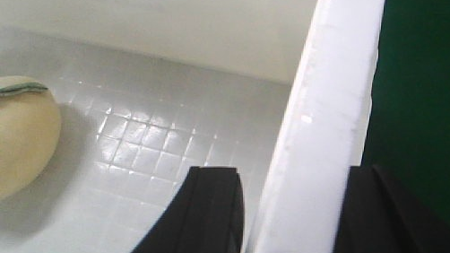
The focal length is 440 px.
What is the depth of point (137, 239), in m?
0.310
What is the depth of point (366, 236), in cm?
8.3
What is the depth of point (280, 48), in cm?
30.0
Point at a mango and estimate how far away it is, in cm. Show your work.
Pixel: (23, 135)
Endpoints: (30, 78), (30, 182)
Span in the image = 182 - 78 = 104 px
True span: about 7.4 cm
Distance = focal length * true span / span in the image = 440 * 7.4 / 104 = 31.3 cm
